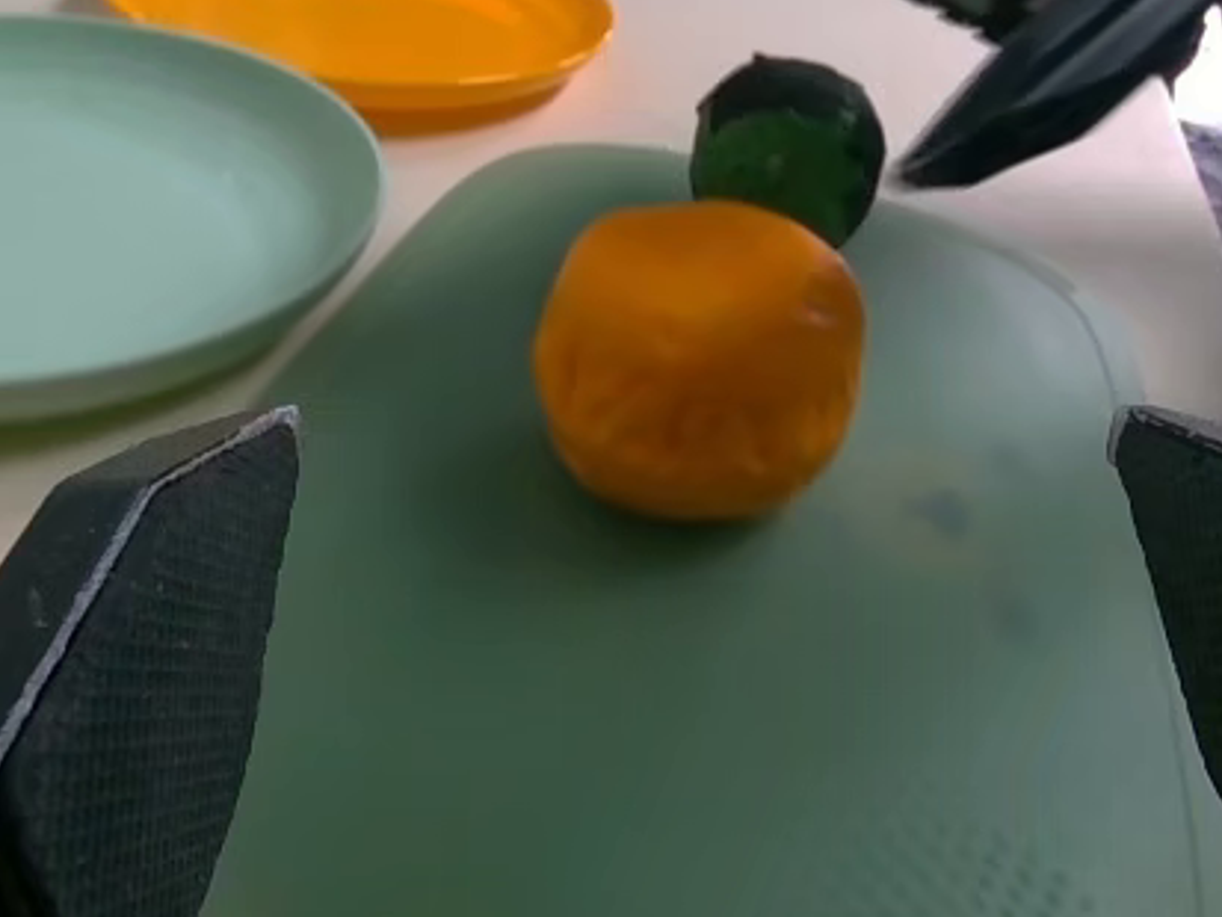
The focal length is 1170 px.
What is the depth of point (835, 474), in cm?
27.2
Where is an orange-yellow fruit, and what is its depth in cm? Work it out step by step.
Position in the image: (702, 320)
Edge pixels: (534, 360), (862, 360)
Size in the image = 862 - 534 = 328 px
Real size ≈ 6.5 cm
Distance = focal length × real size / size in the image = 1170 × 6.5 / 328 = 23.2 cm
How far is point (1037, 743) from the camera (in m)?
0.216
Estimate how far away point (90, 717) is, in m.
0.064
